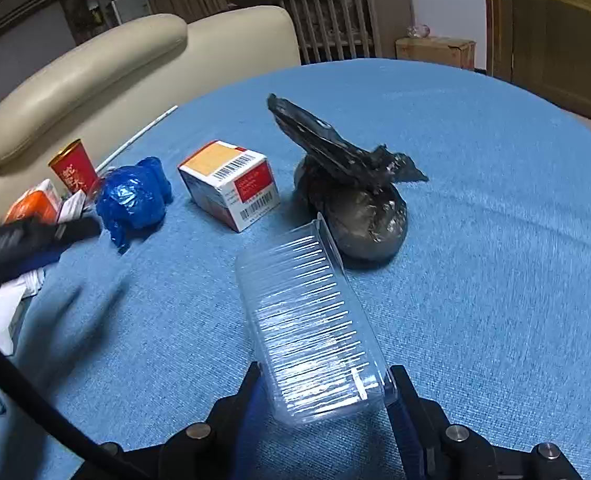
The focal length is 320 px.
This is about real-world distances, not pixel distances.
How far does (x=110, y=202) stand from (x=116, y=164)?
0.309m

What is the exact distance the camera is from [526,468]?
50mm

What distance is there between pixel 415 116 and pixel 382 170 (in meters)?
0.226

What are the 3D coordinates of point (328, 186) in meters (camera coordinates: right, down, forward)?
(0.020, -0.034, 0.199)

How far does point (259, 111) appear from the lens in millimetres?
460

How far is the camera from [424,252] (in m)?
0.194

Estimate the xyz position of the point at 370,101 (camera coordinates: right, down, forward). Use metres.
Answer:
(0.095, -0.189, 0.397)

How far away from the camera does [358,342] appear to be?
109mm

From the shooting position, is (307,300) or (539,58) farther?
(539,58)

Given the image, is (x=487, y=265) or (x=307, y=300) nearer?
(x=307, y=300)

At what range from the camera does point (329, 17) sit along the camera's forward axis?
5.588 feet

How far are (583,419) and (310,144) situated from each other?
8.19 inches

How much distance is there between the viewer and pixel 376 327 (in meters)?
0.166

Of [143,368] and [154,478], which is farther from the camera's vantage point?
[143,368]

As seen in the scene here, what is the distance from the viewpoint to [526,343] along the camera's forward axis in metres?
0.132

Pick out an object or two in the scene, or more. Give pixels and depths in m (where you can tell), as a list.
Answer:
- clear plastic tray (308,319)
- blue table (527,257): 0.170 m

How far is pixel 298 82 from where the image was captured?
1.758ft
